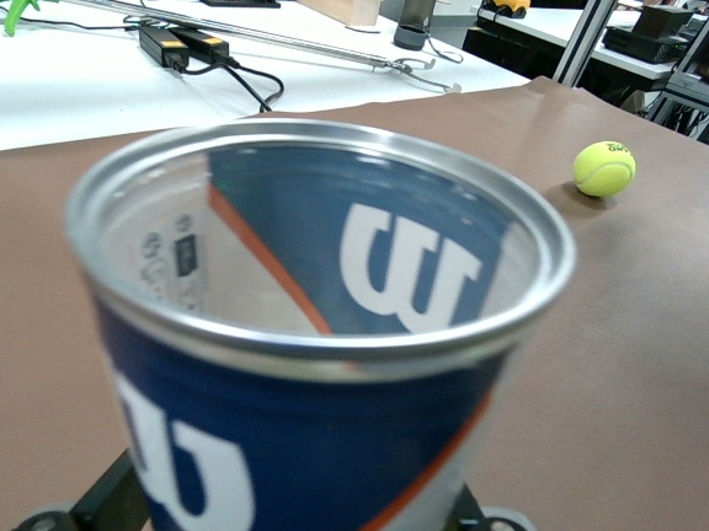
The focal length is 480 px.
Operator: Horizontal and vertical move so the jaws point at the can?
Robot: 1.1 cm to the right, then 6.5 cm up
